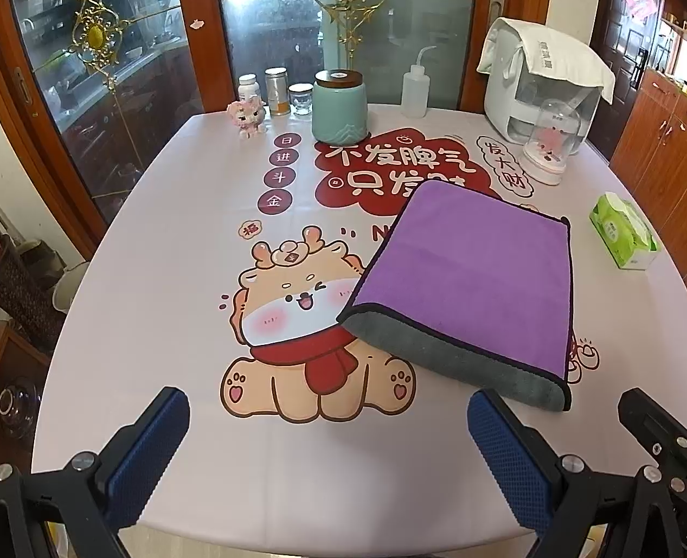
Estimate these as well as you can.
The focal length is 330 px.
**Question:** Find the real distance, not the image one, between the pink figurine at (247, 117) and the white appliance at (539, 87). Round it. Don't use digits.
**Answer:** sixty-five centimetres

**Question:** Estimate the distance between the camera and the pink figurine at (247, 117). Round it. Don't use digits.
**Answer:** sixty-three centimetres

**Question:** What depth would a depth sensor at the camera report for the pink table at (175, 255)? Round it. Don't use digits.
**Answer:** forty-six centimetres

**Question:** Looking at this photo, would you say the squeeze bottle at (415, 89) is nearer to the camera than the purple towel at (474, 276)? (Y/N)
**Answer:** N

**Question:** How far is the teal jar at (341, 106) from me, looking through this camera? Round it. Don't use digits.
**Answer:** fifty-six centimetres

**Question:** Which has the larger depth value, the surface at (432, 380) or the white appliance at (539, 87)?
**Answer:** the white appliance at (539, 87)

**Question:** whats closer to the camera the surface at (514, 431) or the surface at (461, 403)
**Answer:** the surface at (514, 431)

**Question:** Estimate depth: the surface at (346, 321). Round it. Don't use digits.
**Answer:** thirty-seven centimetres

